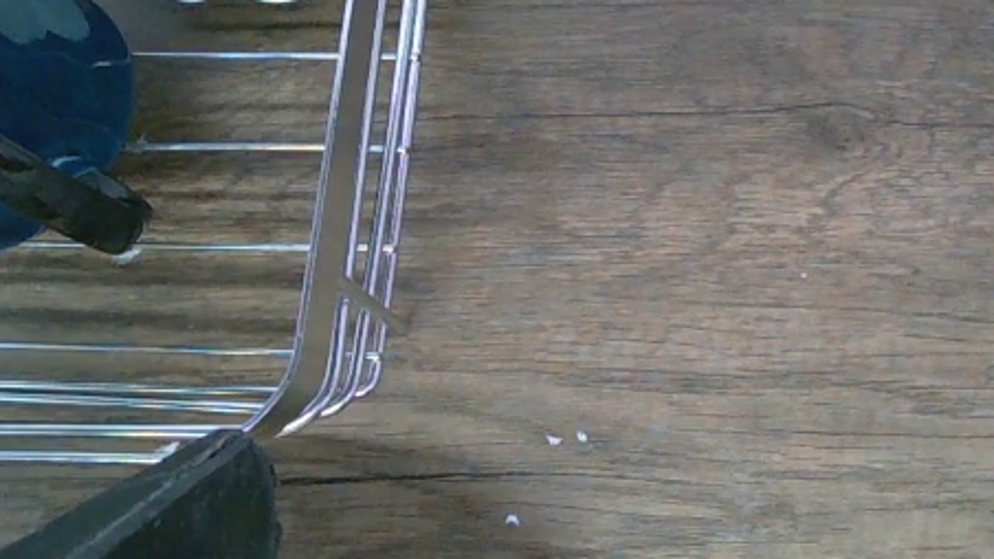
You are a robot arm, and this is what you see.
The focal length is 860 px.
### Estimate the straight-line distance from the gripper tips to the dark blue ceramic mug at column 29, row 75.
21cm

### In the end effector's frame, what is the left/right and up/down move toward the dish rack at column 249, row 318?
Left: 12cm; down: 8cm

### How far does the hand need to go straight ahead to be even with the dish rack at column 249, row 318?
15cm

